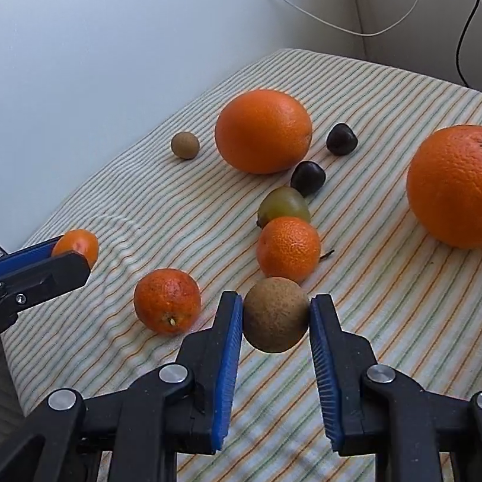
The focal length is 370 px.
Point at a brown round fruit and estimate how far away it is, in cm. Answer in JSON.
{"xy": [277, 304], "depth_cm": 11.6}
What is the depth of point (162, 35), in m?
0.36
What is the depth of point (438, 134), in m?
0.18
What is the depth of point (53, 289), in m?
0.14
